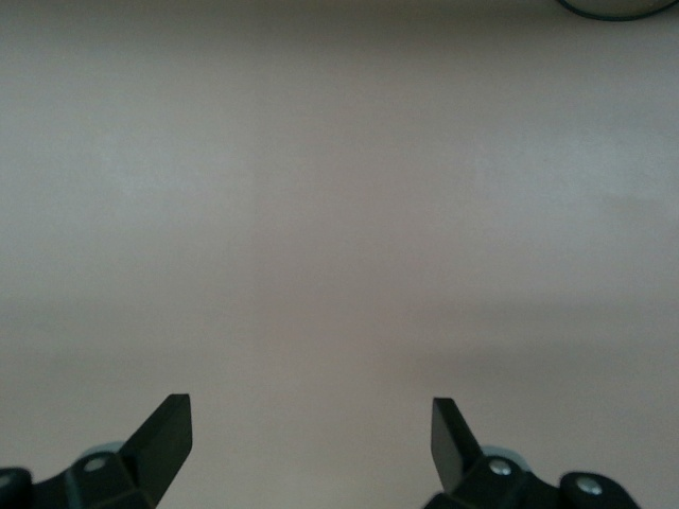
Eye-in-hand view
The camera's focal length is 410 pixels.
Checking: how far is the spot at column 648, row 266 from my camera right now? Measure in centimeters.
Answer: 54.8cm
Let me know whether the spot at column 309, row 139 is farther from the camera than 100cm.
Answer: no
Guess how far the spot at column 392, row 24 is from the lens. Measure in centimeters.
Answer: 51.8cm
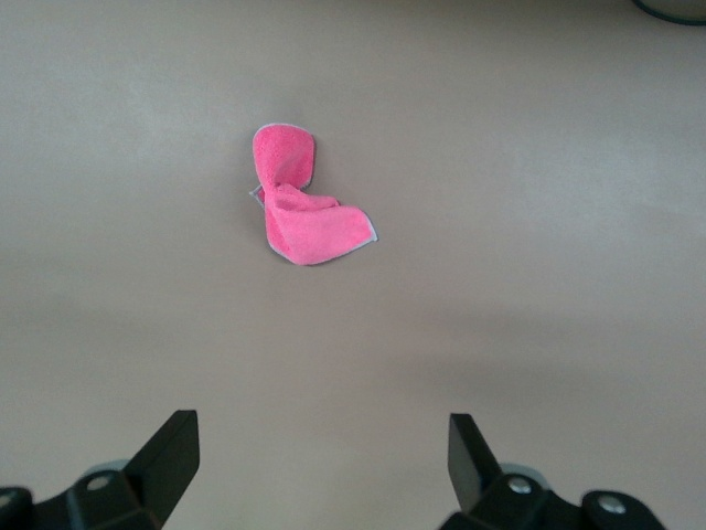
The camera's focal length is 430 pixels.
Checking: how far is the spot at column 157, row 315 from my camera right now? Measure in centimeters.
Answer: 56.5cm
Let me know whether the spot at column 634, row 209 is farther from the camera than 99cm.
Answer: no
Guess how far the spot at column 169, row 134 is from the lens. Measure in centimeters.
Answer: 52.9cm
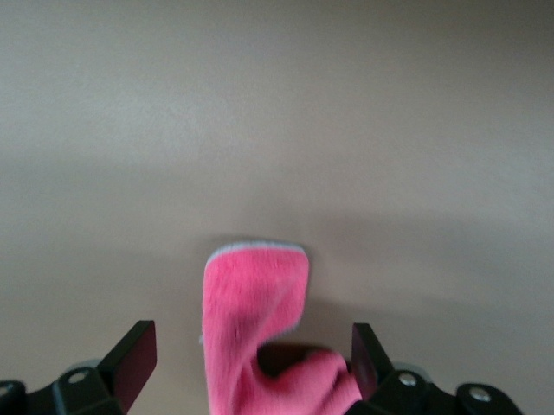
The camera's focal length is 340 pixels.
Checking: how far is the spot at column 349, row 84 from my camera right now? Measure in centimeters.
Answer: 23.6cm
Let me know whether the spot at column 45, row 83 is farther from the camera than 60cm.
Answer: no
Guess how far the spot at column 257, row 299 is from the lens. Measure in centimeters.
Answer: 20.6cm
